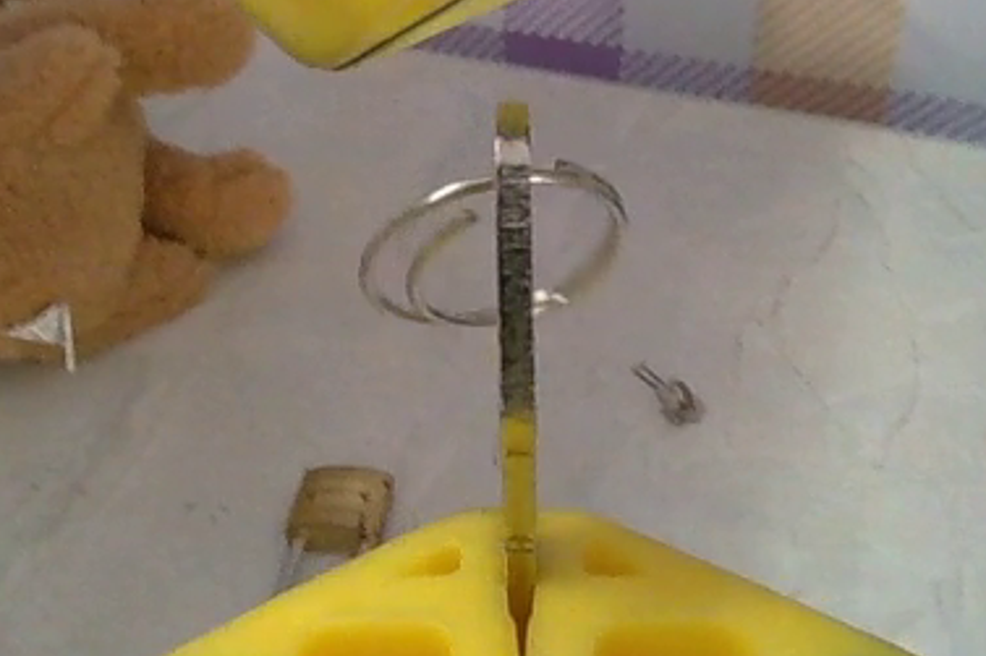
gripper move toward the key at pixel (516, 317) ... left 0 cm, up 3 cm and back 0 cm
